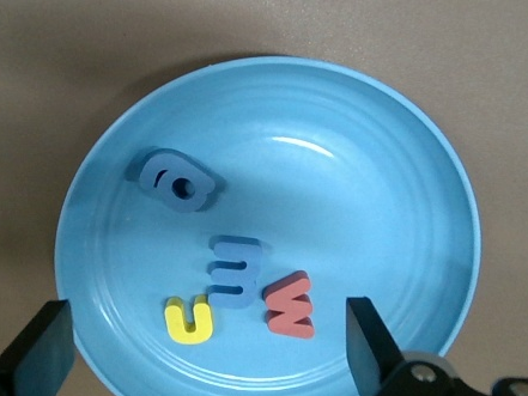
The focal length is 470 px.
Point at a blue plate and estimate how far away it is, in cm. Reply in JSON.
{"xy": [335, 172], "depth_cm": 22.3}
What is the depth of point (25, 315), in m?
0.238
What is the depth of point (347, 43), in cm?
21.7
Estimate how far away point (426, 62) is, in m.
0.220
